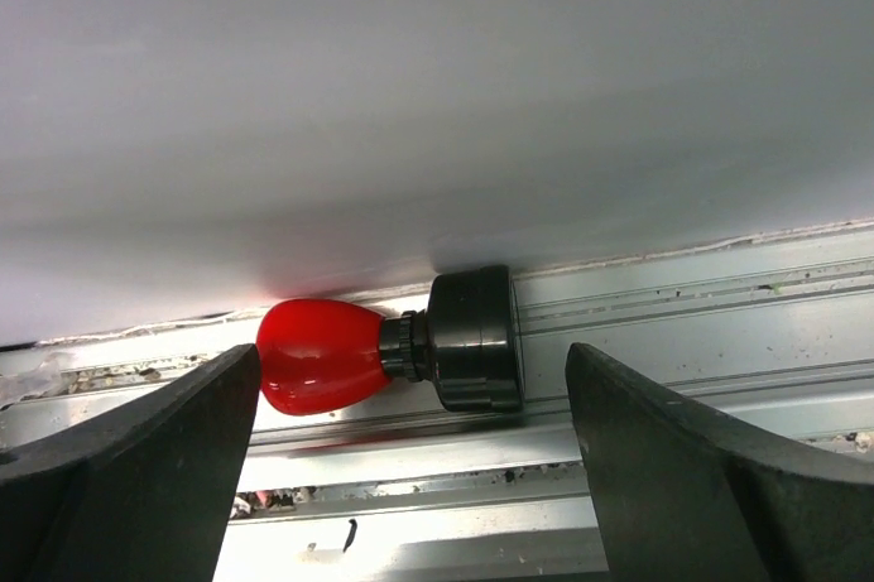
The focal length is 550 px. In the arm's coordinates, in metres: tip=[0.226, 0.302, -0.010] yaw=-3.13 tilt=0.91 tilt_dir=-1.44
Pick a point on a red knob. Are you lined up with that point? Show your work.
Red knob: pixel (318, 335)
Where the gripper would land if lowered vertically: (410, 347)
Offset right in the picture: about -0.026 m
Offset up in the picture: about 0.003 m
Picture right, in the arm's axes = (cos(yaw), sin(yaw)) = (cos(-3.13), sin(-3.13)) = (-1.000, -0.012)
Picture up, in the arm's axes = (-sin(yaw), cos(yaw)) = (0.012, -1.000)
Move = offset right * picture right + offset up * picture up = -0.026 * (-1.000, -0.012) + 0.003 * (0.012, -1.000) = (0.026, -0.003) m
Target = tip + move = (0.226, 0.302) + (0.026, -0.003) = (0.252, 0.299) m
Distance to move = sqrt(0.026^2 + (-0.003)^2) = 0.026 m
Lined up (within 0.02 m)? 0.026 >= 0.02, so no
